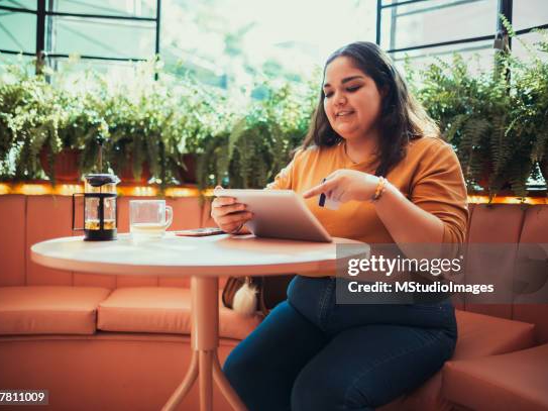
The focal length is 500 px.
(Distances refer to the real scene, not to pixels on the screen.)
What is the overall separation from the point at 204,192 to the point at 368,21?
5.81ft

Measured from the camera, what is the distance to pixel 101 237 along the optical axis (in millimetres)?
1461

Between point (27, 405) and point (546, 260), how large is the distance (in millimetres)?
2356

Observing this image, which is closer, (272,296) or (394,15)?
(272,296)

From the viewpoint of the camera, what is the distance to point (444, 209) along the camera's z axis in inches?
56.6

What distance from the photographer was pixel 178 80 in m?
3.04

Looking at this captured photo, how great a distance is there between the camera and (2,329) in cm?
221

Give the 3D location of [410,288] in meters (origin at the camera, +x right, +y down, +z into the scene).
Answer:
(0.40, 0.24, 1.46)

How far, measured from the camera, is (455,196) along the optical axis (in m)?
1.47

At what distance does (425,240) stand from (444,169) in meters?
0.28

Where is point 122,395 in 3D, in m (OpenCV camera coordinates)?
(-0.70, 0.87, 2.31)

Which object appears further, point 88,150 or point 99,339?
point 88,150

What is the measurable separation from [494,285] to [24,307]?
2.09m

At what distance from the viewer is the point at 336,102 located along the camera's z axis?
1.69 m

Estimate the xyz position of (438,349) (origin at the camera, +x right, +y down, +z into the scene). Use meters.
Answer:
(0.47, 0.42, 1.43)

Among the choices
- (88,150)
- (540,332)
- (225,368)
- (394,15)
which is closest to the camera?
(225,368)

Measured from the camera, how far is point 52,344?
2.29 meters

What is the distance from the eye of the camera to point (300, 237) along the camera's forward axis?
1.44 metres

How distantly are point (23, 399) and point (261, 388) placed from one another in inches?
56.1

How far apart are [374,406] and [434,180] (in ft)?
2.17

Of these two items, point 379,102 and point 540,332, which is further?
point 540,332

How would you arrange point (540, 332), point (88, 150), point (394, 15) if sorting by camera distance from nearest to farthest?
1. point (540, 332)
2. point (88, 150)
3. point (394, 15)

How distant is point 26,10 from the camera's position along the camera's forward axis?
353 centimetres
